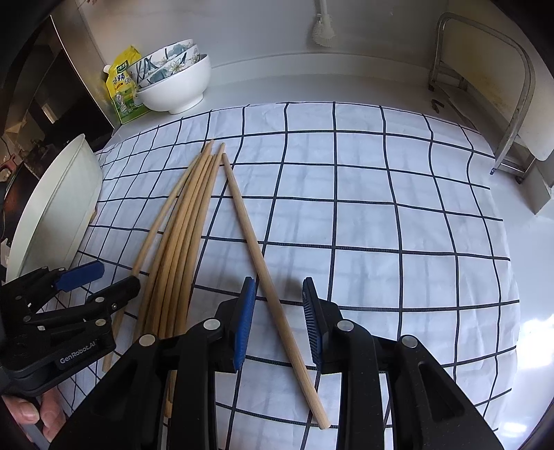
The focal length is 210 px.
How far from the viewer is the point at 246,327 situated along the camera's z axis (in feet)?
0.278

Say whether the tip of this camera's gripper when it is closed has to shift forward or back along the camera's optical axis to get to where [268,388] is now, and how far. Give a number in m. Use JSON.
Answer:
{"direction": "back", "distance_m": 0.027}

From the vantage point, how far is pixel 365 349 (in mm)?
62

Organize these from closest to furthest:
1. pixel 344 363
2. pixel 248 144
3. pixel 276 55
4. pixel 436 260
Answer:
pixel 344 363 → pixel 436 260 → pixel 248 144 → pixel 276 55

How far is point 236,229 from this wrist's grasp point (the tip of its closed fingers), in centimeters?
5.9

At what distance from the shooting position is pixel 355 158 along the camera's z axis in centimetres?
17.0

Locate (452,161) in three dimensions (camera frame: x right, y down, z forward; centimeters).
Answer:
(16.6, -7.1, 14.3)

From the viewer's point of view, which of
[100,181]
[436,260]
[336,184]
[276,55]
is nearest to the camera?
[436,260]

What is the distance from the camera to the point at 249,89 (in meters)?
0.284

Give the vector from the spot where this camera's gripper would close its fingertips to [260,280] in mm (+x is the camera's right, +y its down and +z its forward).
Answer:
(-12, -8, 5)

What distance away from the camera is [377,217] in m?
0.141

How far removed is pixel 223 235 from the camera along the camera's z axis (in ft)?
0.512

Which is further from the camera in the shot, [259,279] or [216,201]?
[216,201]

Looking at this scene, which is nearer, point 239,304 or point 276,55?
point 239,304

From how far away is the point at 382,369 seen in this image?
0.061m

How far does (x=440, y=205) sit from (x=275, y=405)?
186mm

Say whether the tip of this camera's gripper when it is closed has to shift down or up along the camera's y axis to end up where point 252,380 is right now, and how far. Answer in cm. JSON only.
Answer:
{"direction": "down", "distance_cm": 5.0}

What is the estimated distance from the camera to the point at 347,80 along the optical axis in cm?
25.8

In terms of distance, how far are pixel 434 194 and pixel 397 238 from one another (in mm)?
62

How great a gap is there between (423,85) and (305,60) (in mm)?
215

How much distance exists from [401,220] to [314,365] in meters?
0.114

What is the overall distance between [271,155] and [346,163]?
0.068 meters

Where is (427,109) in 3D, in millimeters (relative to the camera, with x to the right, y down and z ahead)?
(211, -179, 205)

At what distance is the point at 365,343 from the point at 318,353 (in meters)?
0.018

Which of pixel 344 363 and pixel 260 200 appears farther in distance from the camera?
pixel 260 200

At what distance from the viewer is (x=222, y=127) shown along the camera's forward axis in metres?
0.207

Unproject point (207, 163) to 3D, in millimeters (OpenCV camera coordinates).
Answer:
(-69, -71, 193)
